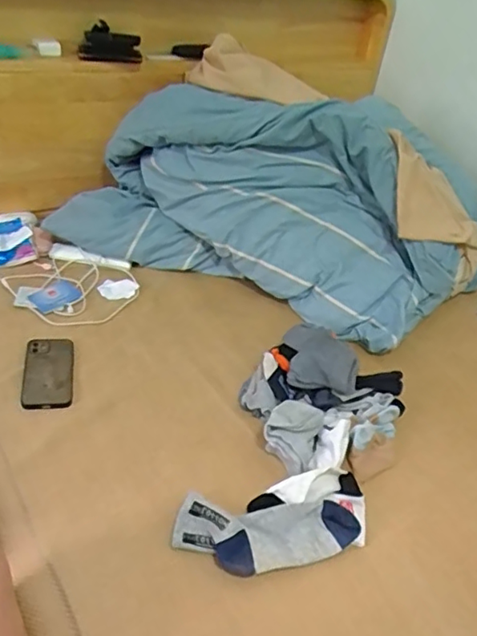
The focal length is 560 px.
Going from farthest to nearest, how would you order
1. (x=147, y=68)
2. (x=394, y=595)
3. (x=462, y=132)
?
1. (x=462, y=132)
2. (x=147, y=68)
3. (x=394, y=595)

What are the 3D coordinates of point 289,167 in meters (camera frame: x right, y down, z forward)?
(0.097, -0.285, 1.050)

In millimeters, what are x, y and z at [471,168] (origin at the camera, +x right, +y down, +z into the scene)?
(558, -356, 1327)

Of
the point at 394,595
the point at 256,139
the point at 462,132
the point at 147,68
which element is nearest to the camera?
the point at 394,595

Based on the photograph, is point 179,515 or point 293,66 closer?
point 179,515

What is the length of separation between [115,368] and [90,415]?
10.9 cm

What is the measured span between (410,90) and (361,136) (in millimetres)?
539

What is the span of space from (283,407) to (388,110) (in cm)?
68.8

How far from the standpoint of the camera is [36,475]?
740 millimetres

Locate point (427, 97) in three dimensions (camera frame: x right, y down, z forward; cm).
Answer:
(47.5, -55.3, 139.3)

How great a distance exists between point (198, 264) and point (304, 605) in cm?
68.7

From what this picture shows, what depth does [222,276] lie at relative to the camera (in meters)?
1.151

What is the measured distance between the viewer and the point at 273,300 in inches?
44.99

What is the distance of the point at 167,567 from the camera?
2.169 ft

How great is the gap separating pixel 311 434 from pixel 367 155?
0.528m

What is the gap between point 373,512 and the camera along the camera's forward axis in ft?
2.501

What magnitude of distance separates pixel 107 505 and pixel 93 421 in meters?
0.139

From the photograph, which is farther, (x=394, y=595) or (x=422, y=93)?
(x=422, y=93)

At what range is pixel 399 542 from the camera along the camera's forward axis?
73.5 cm

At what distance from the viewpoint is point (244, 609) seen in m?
0.636

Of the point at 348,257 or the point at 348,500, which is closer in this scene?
the point at 348,500

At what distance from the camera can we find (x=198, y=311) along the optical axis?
1.064 meters

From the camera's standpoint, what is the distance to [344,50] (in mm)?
1419
